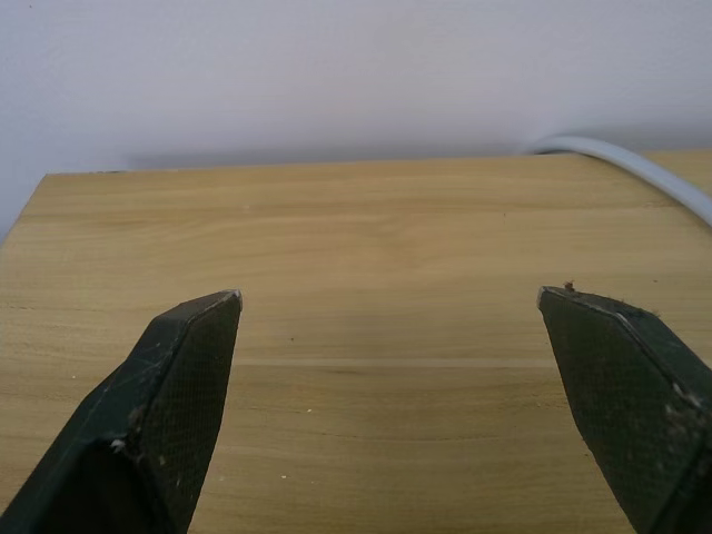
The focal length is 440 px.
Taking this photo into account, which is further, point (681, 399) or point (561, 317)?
point (561, 317)

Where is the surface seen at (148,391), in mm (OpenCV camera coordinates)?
(-28, 17, 60)

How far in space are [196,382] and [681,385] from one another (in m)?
0.073

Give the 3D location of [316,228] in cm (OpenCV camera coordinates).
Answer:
(-2.0, -1.9, 23.1)

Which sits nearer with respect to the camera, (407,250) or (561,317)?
(561,317)

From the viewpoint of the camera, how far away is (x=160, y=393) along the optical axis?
0.201ft

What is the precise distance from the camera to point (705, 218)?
0.203 meters

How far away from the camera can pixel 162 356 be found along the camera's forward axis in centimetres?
6.6

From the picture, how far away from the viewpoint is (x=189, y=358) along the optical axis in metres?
0.070

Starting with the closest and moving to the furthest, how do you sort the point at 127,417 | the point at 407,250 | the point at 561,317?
1. the point at 127,417
2. the point at 561,317
3. the point at 407,250

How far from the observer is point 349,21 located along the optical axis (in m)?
0.240

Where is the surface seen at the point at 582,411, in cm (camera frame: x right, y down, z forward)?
(4.3, 2.8, 8.2)

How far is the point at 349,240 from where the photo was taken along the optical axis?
220mm

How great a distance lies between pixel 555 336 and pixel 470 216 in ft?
0.452

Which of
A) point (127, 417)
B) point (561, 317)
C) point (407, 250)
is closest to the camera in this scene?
point (127, 417)

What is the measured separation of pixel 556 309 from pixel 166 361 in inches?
3.03

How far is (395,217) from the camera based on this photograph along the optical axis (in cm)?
23.0

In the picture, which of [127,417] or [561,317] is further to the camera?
[561,317]

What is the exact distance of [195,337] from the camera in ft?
0.241

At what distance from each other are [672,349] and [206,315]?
0.077m

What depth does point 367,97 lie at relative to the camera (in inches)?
10.71

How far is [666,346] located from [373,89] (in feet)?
0.777
